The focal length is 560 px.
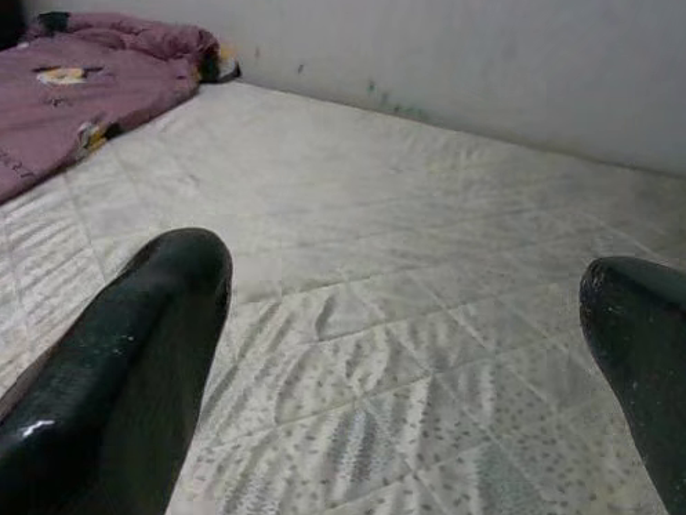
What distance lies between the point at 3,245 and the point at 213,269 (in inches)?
31.05

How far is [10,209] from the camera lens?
0.835 m

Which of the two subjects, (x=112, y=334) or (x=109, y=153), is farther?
(x=109, y=153)

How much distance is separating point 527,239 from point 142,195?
0.641 meters

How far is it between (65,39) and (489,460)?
1.413m

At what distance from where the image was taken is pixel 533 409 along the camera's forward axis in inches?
24.43

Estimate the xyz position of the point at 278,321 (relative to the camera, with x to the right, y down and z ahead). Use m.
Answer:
(-0.079, 0.077, 0.694)

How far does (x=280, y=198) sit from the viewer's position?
37.70 inches

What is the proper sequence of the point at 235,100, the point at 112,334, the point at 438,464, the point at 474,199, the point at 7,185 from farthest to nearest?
the point at 235,100 > the point at 474,199 > the point at 7,185 > the point at 438,464 > the point at 112,334

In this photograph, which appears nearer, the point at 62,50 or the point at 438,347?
the point at 438,347

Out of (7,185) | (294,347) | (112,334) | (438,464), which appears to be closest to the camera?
(112,334)

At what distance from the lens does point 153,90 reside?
4.049 feet

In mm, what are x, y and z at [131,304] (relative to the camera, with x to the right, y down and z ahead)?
(-27, 6, 73)

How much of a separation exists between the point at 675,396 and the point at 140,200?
35.61 inches

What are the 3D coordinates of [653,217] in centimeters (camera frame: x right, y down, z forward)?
(62.0, -8.0, 107.9)

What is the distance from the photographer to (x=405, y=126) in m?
1.337

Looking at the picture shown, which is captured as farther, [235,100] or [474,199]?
[235,100]

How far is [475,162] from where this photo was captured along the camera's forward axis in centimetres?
120.1

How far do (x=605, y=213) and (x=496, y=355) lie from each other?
539 millimetres

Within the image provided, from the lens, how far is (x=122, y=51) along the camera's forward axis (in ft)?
4.525

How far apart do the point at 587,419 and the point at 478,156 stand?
740mm

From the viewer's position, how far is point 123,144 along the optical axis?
1.063 metres

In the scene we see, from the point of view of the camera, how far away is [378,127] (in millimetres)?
1305
